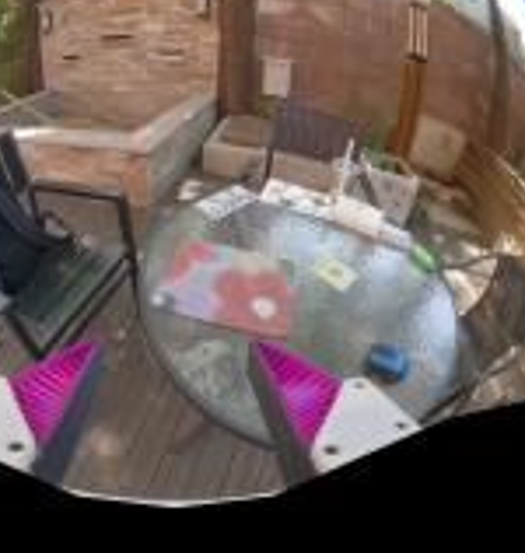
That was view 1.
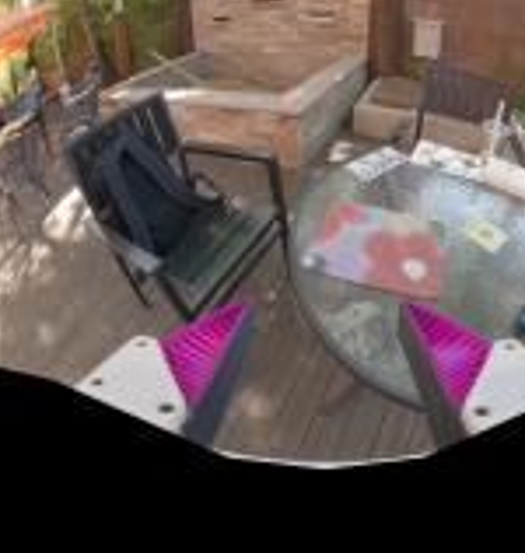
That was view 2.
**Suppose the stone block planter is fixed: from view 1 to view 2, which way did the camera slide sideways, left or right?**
left

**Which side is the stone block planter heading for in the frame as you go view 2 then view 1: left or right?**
left

